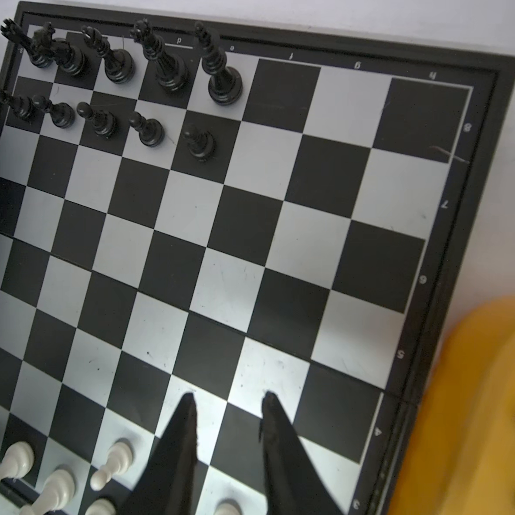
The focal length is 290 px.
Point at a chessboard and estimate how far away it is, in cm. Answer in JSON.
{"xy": [157, 275], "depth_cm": 17.8}
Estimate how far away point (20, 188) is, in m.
0.211
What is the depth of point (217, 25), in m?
0.175
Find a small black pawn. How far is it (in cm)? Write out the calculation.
Location: (148, 126)
Opposite edges: (137, 112), (158, 143)
Apparent size = sqrt((158 - 137)^2 + (143 - 112)^2) = 37 px
Real size: about 2.1 cm
Distance from the camera = focal length * real size / apparent size = 290 * 2.1 / 37 = 16.5 cm
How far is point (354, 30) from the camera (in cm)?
17.6
